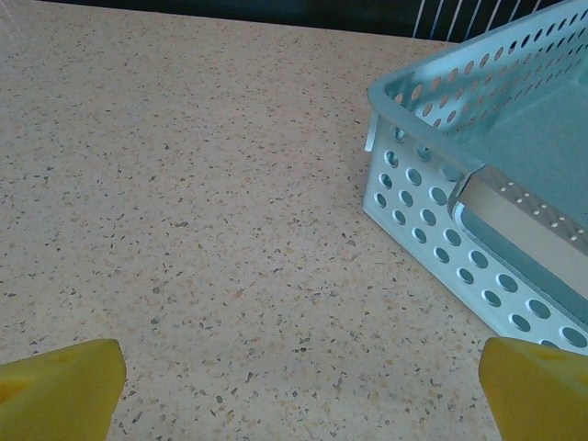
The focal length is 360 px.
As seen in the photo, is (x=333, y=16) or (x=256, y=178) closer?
(x=256, y=178)

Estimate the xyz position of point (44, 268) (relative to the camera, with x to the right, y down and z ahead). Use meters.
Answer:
(-0.137, 0.024, 0.194)

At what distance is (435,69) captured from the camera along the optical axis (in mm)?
181

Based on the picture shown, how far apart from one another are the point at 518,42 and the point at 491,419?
213mm

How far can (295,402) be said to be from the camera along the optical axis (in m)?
0.157

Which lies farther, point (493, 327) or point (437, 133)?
point (493, 327)

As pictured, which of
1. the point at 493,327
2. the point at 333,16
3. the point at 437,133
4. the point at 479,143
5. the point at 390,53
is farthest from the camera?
the point at 333,16

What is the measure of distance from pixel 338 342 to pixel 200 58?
29.2cm

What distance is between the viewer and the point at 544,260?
11.8 cm

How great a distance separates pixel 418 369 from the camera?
0.167m

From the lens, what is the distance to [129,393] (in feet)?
0.514

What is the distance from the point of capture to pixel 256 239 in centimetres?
21.0

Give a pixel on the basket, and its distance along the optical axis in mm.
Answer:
(459,175), 141 mm

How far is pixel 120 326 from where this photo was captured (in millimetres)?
175

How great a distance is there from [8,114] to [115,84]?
0.082 m

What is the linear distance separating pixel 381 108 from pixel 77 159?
0.692 feet

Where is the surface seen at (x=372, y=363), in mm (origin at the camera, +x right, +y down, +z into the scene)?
(36, 65, 168)

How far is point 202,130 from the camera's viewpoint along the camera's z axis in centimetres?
27.1
